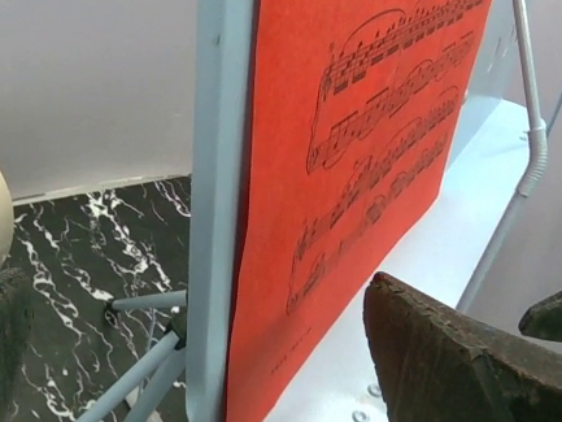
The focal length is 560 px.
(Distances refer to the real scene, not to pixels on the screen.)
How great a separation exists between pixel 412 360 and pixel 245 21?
0.074 metres

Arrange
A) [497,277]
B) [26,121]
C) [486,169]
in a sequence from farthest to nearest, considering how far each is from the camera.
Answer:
1. [497,277]
2. [26,121]
3. [486,169]

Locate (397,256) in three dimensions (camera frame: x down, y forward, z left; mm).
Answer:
(20, 259, -51)

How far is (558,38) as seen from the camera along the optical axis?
652 millimetres

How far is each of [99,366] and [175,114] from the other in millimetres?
403

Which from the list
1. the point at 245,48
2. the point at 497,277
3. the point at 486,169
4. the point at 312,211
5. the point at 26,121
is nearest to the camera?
the point at 245,48

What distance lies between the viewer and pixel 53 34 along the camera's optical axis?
2.046ft

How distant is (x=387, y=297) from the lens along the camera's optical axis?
0.438 feet

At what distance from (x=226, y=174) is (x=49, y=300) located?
2.077 feet

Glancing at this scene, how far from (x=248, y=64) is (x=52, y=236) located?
70.6 cm

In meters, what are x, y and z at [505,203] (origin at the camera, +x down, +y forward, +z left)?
(-0.004, 0.316, -0.118)

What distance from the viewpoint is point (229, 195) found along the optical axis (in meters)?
0.112

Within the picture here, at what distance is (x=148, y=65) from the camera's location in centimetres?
75.5

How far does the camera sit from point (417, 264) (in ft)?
0.840

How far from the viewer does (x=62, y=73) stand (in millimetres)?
667

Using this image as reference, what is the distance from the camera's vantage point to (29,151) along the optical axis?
0.717 m

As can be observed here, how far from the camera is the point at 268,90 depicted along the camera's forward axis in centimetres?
10.8

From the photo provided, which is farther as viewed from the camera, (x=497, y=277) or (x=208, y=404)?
(x=497, y=277)

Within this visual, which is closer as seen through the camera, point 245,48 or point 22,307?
point 245,48

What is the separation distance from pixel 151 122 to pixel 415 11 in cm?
70.9

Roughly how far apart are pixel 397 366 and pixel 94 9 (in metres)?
0.629

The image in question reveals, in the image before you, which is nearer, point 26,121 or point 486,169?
point 486,169

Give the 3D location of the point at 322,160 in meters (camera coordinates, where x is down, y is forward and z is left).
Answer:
(-0.013, 0.146, -0.010)
